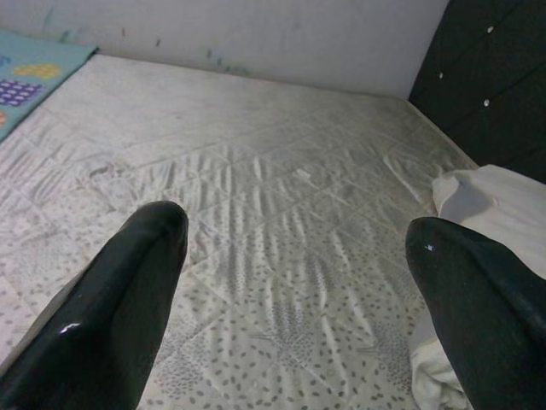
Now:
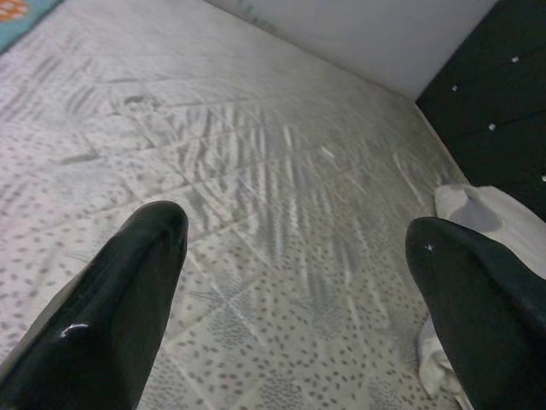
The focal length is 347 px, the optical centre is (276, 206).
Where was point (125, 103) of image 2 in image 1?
[90, 177]
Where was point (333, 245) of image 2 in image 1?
[305, 267]
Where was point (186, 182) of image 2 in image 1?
hidden
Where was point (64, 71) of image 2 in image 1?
[34, 162]
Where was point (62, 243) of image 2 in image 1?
[11, 320]
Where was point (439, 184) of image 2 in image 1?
[439, 176]
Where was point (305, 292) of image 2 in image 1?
[270, 323]
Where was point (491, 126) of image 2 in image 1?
[486, 102]
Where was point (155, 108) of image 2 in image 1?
[119, 174]
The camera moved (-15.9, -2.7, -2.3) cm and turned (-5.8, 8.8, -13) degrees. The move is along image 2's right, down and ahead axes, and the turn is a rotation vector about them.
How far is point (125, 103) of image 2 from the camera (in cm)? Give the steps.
In image 1: (90, 177)
Lens distortion: small
Without the rotation = (90, 177) rotated by (5.8, -8.8, 13) degrees = (27, 83)
Shift in x = 27 - 125 = -98 px
Pixels from centre = 27 - 276 = -249 px
Depth = (focal length · move right - pixels from centre · move ahead) / shift = (347 · (-15.9) - (-249) · (-2.3)) / (-98) = (-5517.3 - 572.7) / (-98) = -6090 / (-98) = 62.1 cm
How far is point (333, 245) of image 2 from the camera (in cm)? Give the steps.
In image 1: (305, 267)
Lens distortion: small
Without the rotation = (305, 267) rotated by (5.8, -8.8, 13) degrees = (242, 230)
Shift in x = 242 - 333 = -91 px
Pixels from centre = 242 - 276 = -34 px
Depth = (focal length · move right - pixels from centre · move ahead) / shift = (347 · (-15.9) - (-34) · (-2.3)) / (-91) = (-5517.3 - 78.2) / (-91) = -5595.5 / (-91) = 61.5 cm
